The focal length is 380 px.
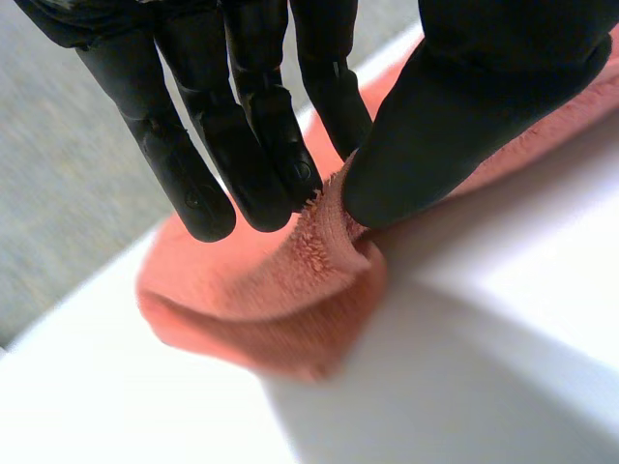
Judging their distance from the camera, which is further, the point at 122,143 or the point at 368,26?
the point at 368,26

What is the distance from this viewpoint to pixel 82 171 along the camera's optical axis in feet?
1.902

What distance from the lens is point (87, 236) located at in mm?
603

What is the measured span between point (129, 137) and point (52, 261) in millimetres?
228

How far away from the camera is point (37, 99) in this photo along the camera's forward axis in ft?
1.763

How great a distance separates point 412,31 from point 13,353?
0.849 m

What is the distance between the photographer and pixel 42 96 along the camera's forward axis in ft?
1.768

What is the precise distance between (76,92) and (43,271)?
279mm

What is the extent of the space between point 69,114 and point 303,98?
0.377 metres

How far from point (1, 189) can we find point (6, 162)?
40mm

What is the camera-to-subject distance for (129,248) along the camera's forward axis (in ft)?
2.026

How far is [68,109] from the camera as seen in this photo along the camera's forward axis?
55.5 cm

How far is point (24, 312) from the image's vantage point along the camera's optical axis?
1.937ft

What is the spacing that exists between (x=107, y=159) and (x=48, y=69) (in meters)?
0.142

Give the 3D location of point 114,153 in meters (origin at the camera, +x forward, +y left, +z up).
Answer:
(0.592, 0.307, 0.129)

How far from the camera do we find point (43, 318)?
1.880 feet

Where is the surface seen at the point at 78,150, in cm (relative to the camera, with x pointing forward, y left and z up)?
(57.2, 35.2, 12.9)

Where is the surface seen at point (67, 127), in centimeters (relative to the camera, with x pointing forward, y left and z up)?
(55.9, 36.1, 16.1)

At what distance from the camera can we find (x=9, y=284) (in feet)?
1.882
